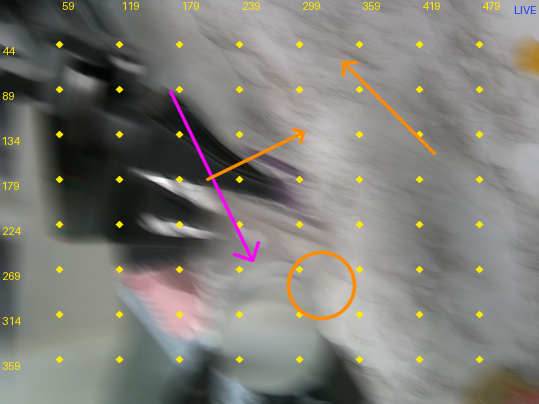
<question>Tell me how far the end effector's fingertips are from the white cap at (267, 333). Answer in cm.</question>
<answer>2.3 cm</answer>
